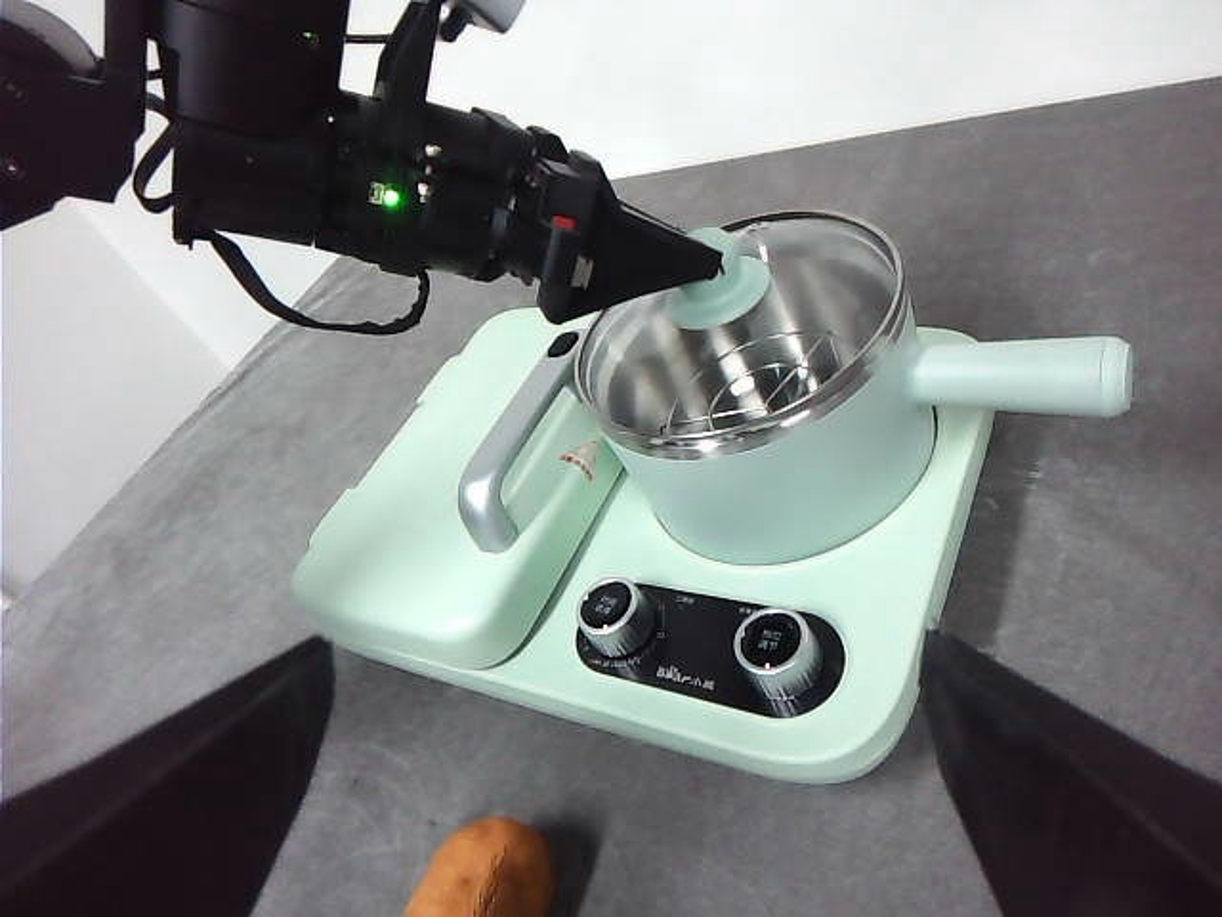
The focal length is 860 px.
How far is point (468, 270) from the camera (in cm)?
35.1
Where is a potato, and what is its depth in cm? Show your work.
Location: (489, 872)
Edge pixels: (428, 866), (550, 866)
Size in the image = 550 - 428 = 122 px
Actual size ≈ 5.4 cm
Distance from the camera = focal length · actual size / size in the image = 860 · 5.4 / 122 = 38.1 cm
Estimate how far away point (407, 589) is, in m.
0.456
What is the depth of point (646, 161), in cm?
86.9
